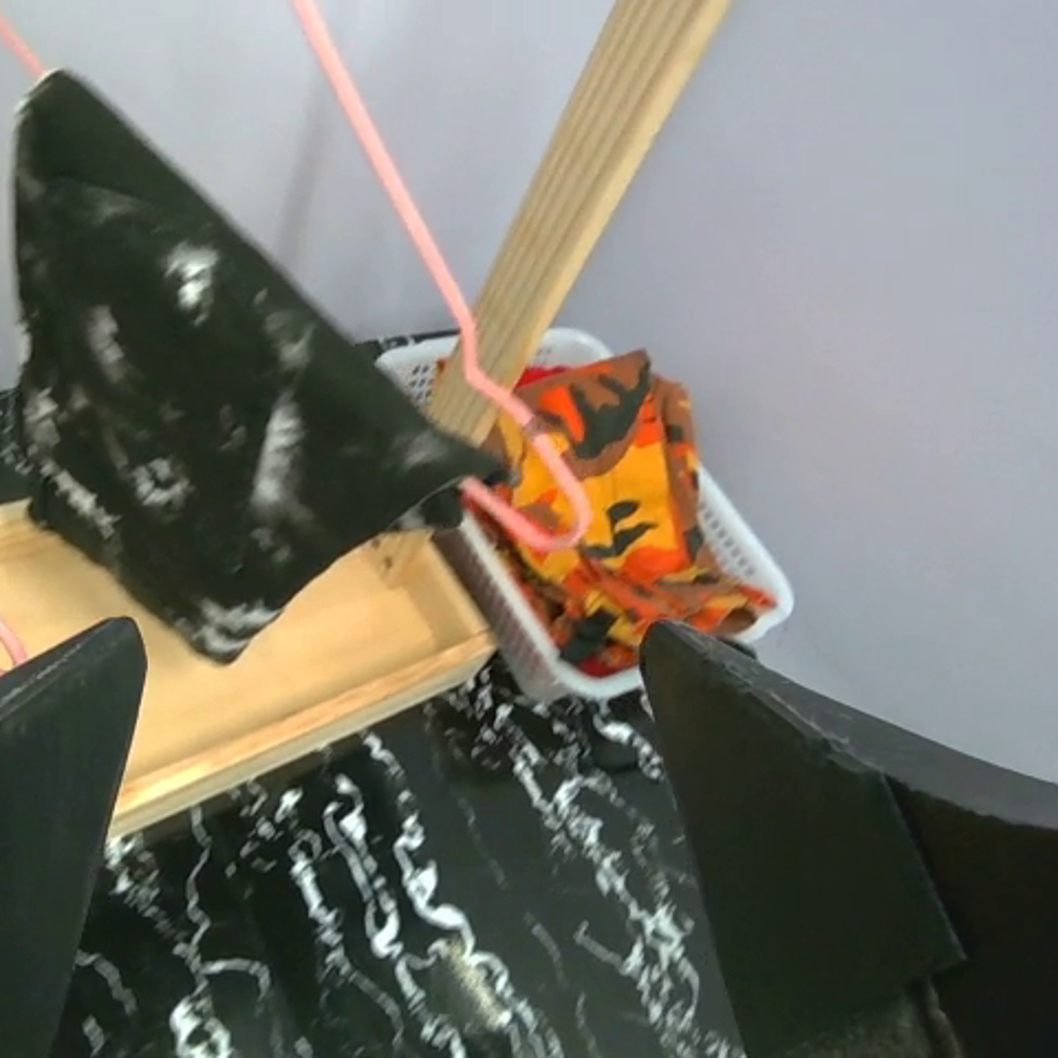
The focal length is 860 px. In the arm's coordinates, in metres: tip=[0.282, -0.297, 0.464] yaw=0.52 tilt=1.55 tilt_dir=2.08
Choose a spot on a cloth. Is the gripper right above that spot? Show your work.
Cloth: pixel (214, 441)
Spot straight below the gripper: (148, 1046)
Offset right in the image: about -0.035 m (measured parallel to the ground, though from here the point appears right of the landing spot)
Offset up in the image: about 0.190 m
Image right, in the arm's axes = (cos(yaw), sin(yaw)) = (cos(0.52), sin(0.52)) = (0.868, 0.497)
Image up, in the arm's axes = (-sin(yaw), cos(yaw)) = (-0.497, 0.868)
Move = offset right * image right + offset up * image up = -0.035 * (0.868, 0.497) + 0.190 * (-0.497, 0.868) = (-0.125, 0.148) m
New position = tip + move = (0.282, -0.297) + (-0.125, 0.148) = (0.157, -0.149) m
Distance to move = sqrt((-0.125)^2 + 0.148^2) = 0.194 m
Lined up (within 0.02 m)? 0.194 >= 0.02, so no
